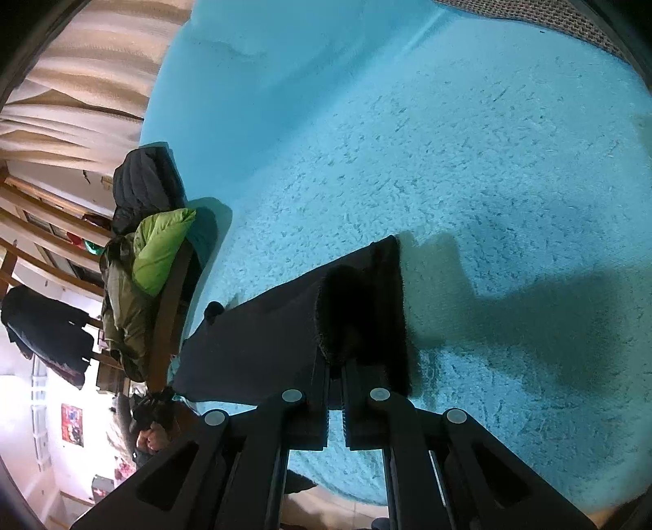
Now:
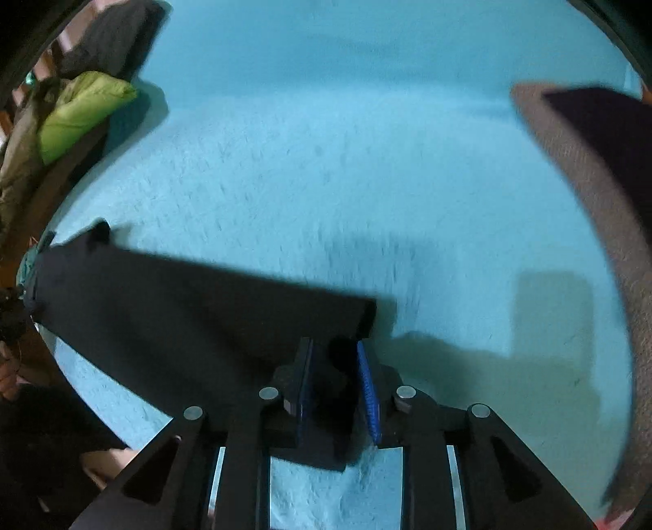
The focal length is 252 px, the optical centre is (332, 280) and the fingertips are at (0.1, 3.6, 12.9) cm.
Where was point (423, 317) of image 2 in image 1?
[439, 225]
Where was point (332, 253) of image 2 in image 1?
[360, 226]
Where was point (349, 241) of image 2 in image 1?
[369, 209]
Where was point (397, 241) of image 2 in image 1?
[401, 184]
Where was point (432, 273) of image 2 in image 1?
[436, 185]
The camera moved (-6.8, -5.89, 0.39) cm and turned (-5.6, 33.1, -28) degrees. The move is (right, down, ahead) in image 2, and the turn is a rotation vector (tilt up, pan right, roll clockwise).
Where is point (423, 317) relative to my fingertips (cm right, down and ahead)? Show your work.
In image 1: (439, 225)
Lens distortion: small
Corrected for the turn = (439, 225) rotated by (5.6, -33.1, 28) degrees = (311, 224)
Disparity in x = 311 − 423 = -112 px
Pixels from centre = 311 − 332 = -21 px
Depth = (focal length × move right − pixels from centre × move ahead) ÷ disparity = (252 × (-6.8) − (-21) × 0.39) ÷ (-112) = (-1713.6 − (-8.19)) ÷ (-112) = -1705.41 ÷ (-112) = 15.2 cm
Right of the camera ≈ 5.8 cm
Down from the camera ≈ 2.4 cm
From the fingertips = (right, down, depth) − fingertips = (5.8, 2.4, 15.2) − (0.1, 3.6, 12.9) = (5.7, -1.2, 2.3) cm
Between the fingers? no
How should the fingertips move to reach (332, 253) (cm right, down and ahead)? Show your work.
In image 1: (360, 226)
Lens distortion: small
Corrected for the turn = (360, 226) rotated by (5.6, -33.1, 28) degrees = (243, 178)
Disparity in x = 243 − 332 = -89 px
Pixels from centre = 243 − 332 = -89 px
Depth = (focal length × move right − pixels from centre × move ahead) ÷ disparity = (252 × (-6.8) − (-89) × 0.39) ÷ (-89) = (-1713.6 − (-34.71)) ÷ (-89) = -1678.89 ÷ (-89) = 18.9 cm
Right of the camera = (x − centre x) × depth ÷ focal length = (332 − 332) × 18.9 ÷ 252 = 0.0 cm
Down from the camera = (y − centre y) × depth ÷ focal length = (253 − 280) × 18.9 ÷ 252 = -2.0 cm
From the fingertips = (right, down, depth) − fingertips = (0.0, -2.0, 18.9) − (0.1, 3.6, 12.9) = (-0.1, -5.6, 6.0) cm
Between the fingers? no
